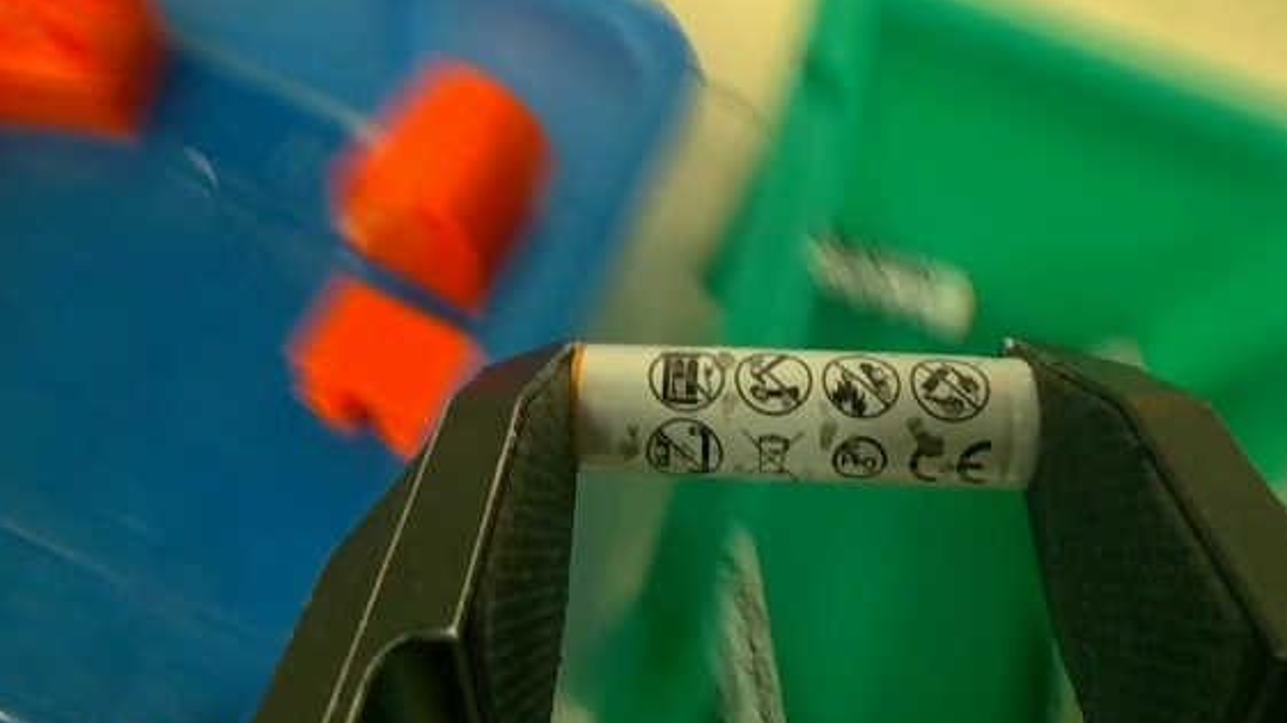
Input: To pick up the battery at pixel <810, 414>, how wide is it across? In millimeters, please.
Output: about 13 millimeters
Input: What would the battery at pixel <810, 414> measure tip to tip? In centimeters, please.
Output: about 4.6 centimeters
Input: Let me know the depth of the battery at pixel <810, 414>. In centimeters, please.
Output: about 9.2 centimeters
